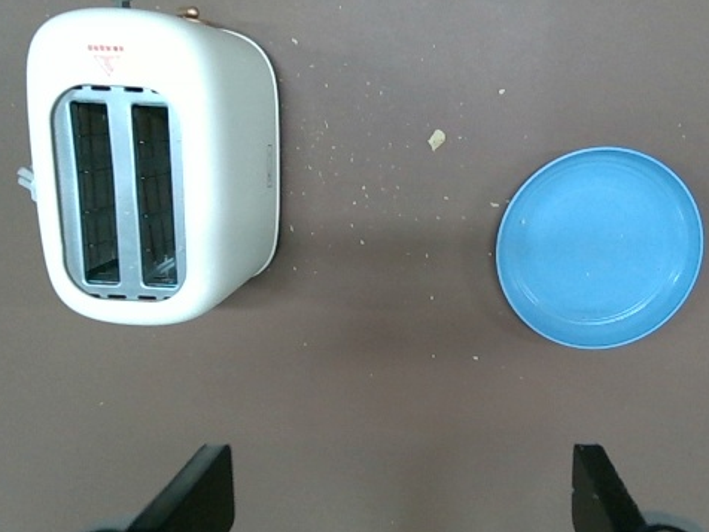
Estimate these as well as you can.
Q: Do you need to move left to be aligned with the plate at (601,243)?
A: no
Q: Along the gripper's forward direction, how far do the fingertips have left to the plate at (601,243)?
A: around 0.41 m
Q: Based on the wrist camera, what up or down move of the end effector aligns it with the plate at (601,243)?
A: 0.02 m up
